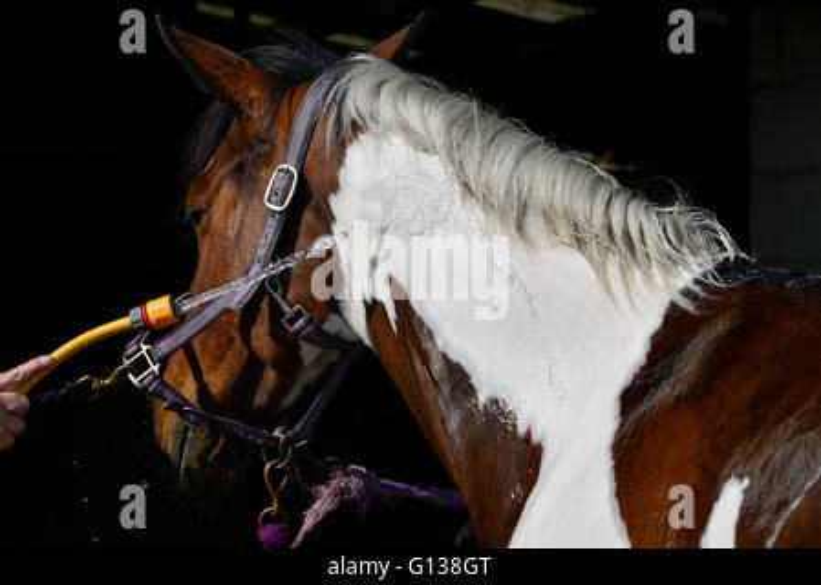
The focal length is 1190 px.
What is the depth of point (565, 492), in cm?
133.4
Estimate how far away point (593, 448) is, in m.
1.336
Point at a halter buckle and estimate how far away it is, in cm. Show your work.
Location: (277, 192)
Endpoints: (273, 211), (289, 165)
Span in pixels = √((289 − 273)² + (211 − 165)²) = 49 px
True span ≈ 6.3 cm
Distance from the camera = focal length × true span ÷ span in pixels = 1190 × 6.3 ÷ 49 = 153.0 cm
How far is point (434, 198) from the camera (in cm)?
148.3
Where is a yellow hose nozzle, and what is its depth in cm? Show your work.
Location: (95, 335)
Endpoints: (15, 390), (174, 304)
Span in pixels = √((174 − 15)² + (390 − 304)²) = 181 px
True span ≈ 24.9 cm
Distance from the camera = focal length × true span ÷ span in pixels = 1190 × 24.9 ÷ 181 = 163.7 cm
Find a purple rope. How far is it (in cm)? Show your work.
Location: (366, 494)
Endpoints: (313, 501), (458, 492)
Span in pixels = √((458 − 313)² + (501 − 492)²) = 145 px
True span ≈ 21.2 cm
Distance from the camera = focal length × true span ÷ span in pixels = 1190 × 21.2 ÷ 145 = 174.0 cm
